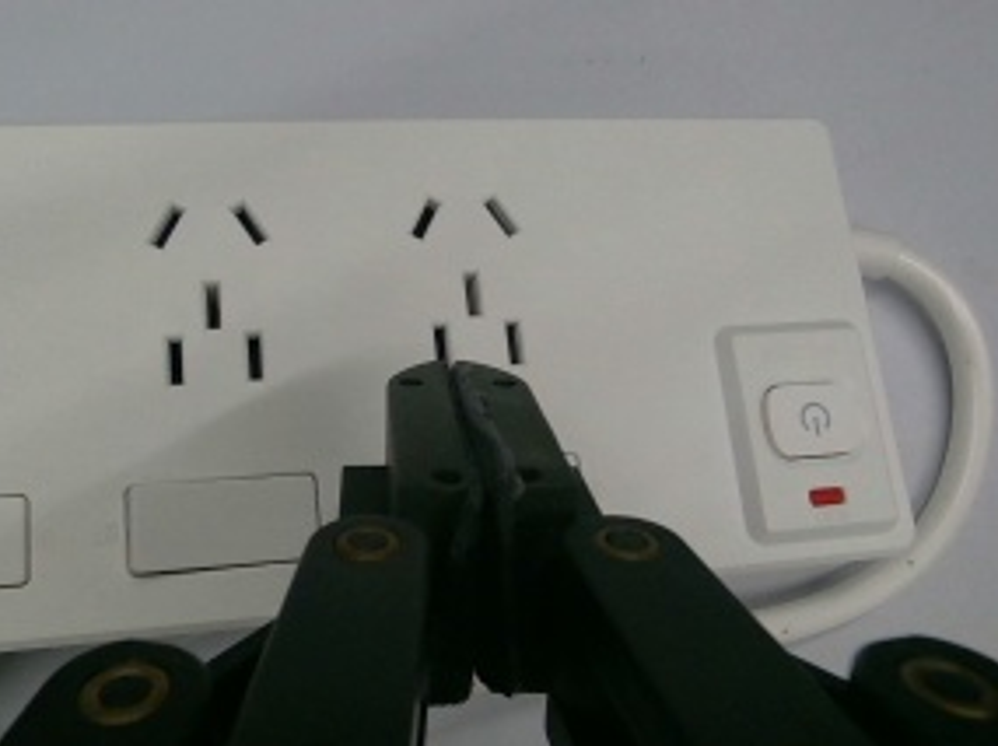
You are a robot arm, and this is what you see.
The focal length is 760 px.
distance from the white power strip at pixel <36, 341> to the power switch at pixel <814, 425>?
About 0.129 m
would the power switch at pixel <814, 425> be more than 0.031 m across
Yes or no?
No
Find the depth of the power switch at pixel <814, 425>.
About 0.129 m
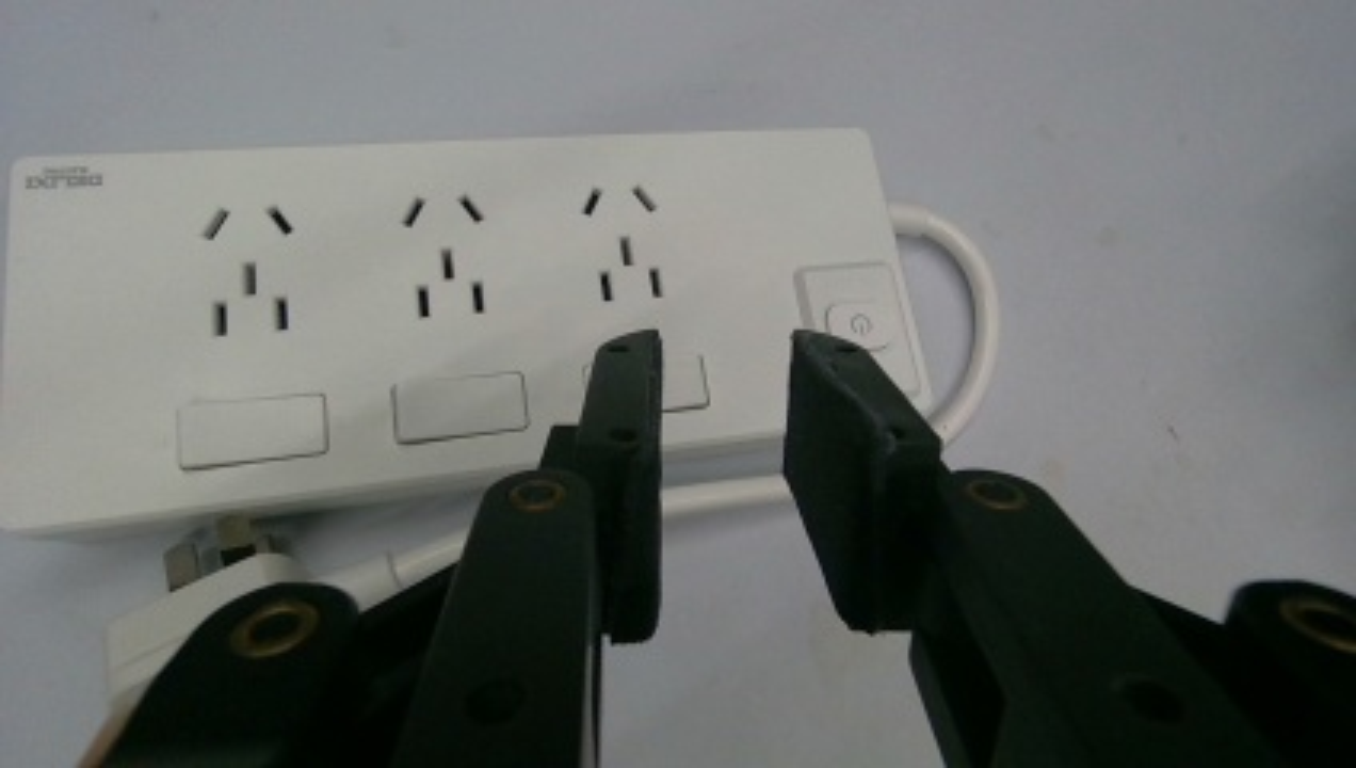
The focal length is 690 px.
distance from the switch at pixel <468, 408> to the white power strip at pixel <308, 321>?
About 0.041 m
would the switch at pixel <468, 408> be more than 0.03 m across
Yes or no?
No
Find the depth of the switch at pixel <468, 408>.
About 0.158 m
